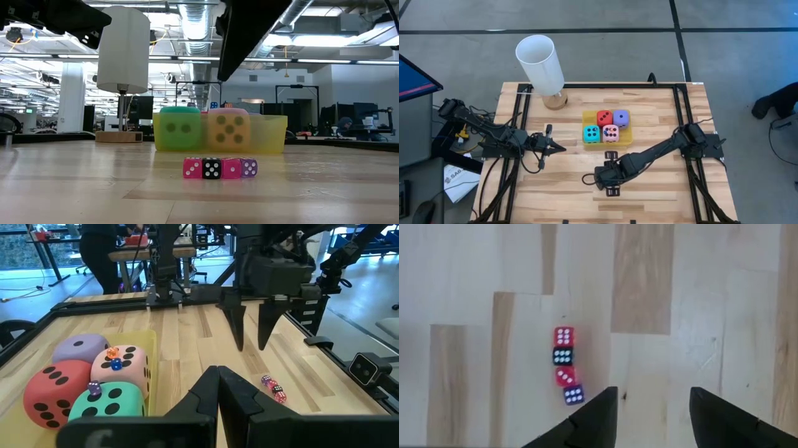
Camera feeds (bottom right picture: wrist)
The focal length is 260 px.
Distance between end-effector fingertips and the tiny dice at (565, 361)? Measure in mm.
around 96 millimetres

